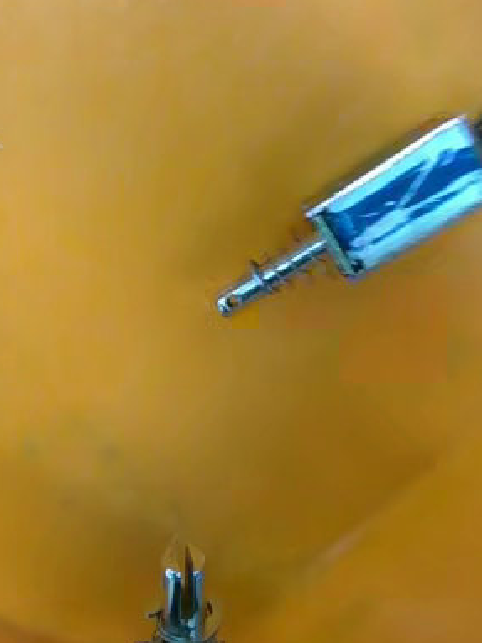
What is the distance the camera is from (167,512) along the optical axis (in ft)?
0.545

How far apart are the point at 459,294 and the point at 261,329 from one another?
1.69 inches

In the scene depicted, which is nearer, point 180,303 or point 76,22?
point 76,22

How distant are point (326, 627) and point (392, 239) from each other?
104 mm

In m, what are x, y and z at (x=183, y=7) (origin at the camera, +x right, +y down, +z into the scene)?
(-0.010, -0.053, 0.115)

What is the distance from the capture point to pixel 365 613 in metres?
0.159

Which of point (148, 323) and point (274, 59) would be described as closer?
point (274, 59)

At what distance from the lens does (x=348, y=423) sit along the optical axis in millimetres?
158

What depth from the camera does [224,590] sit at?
181mm

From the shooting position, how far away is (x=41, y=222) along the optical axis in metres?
0.128

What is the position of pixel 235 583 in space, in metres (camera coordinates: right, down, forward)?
(-0.001, 0.073, 0.180)

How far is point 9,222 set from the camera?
127mm

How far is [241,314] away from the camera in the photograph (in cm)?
14.2

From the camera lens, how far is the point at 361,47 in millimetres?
121

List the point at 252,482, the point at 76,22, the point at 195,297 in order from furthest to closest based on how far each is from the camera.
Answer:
the point at 252,482 → the point at 195,297 → the point at 76,22

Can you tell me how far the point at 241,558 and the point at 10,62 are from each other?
0.431 ft

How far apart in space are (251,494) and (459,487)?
1.97 inches

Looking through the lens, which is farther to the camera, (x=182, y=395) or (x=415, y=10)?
(x=182, y=395)

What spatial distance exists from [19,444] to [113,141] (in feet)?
0.244

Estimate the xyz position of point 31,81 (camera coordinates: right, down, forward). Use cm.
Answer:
(-3.7, -4.2, 11.7)

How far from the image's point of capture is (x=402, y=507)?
16.9cm

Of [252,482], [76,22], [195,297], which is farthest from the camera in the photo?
[252,482]
